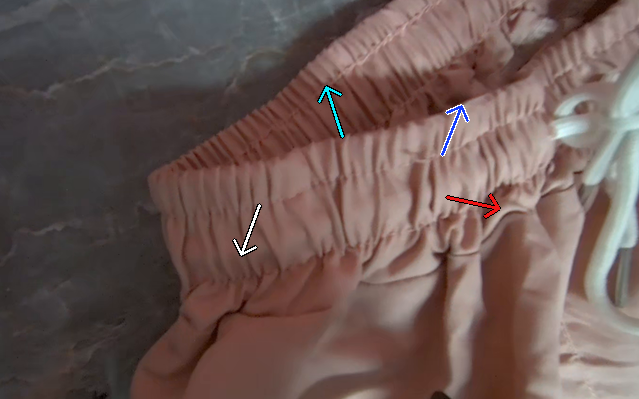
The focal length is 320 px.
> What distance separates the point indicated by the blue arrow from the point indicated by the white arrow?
roughly 0.078 metres
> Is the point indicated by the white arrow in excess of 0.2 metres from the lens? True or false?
false
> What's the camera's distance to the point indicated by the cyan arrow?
roughly 0.112 metres
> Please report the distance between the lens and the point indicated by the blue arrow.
roughly 0.108 metres
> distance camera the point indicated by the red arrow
roughly 0.114 metres
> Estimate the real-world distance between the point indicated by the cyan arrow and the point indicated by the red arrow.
roughly 0.067 metres
